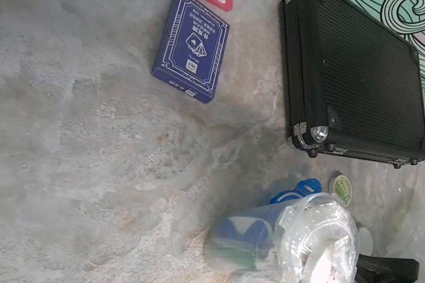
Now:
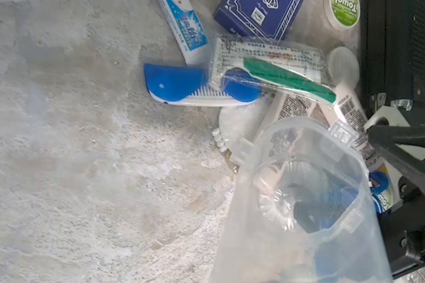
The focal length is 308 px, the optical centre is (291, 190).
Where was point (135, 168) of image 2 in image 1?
[68, 191]
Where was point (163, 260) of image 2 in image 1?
[97, 281]
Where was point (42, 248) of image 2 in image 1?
out of view
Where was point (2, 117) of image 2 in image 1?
out of view
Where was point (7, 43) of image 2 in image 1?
out of view
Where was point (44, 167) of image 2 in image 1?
out of view
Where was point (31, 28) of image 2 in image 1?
out of view
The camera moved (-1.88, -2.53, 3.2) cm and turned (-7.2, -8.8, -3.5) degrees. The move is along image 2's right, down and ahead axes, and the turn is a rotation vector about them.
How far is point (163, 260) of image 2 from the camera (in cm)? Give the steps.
In image 1: (97, 281)
Lens distortion: small, but non-square pixels can throw off triangulation
Estimated depth ≈ 25.1 cm
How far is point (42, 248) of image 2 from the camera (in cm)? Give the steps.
In image 1: out of view, so can't triangulate
Estimated depth ≈ 21.0 cm
